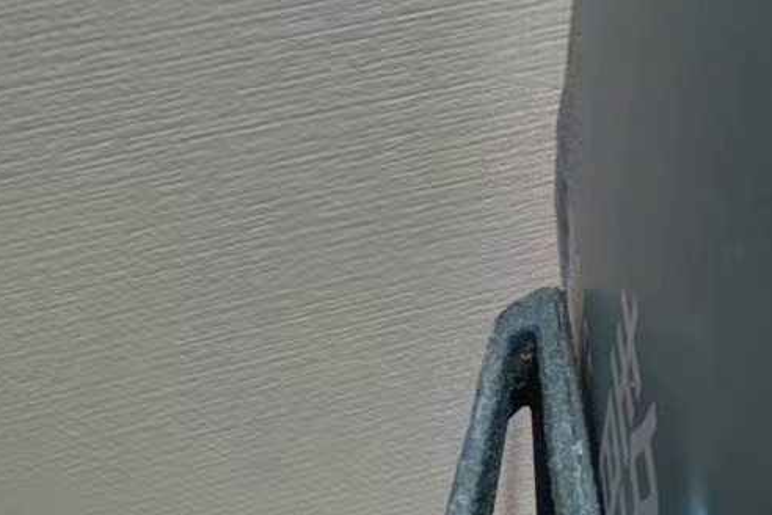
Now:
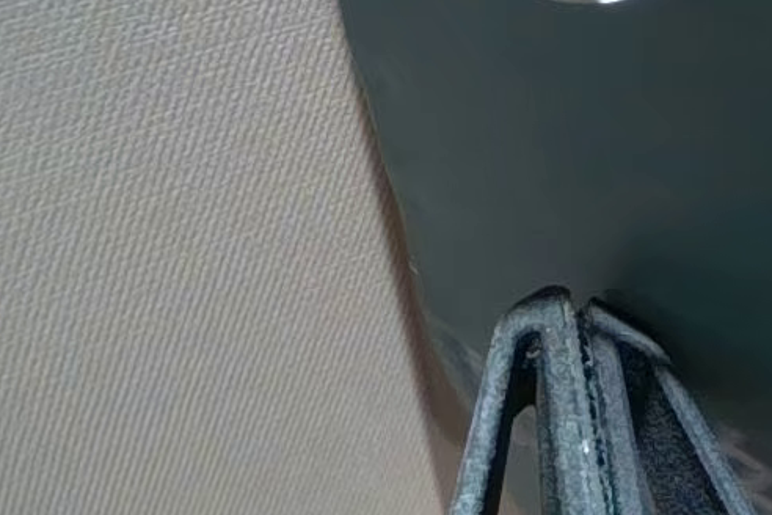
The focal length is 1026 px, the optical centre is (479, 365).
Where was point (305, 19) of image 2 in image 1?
out of view
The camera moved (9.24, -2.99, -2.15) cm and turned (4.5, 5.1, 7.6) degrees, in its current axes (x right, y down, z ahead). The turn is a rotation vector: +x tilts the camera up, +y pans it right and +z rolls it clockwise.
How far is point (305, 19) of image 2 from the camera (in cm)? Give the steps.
Same point in image 1: out of view, so can't triangulate
Estimated depth ~ 17.0 cm
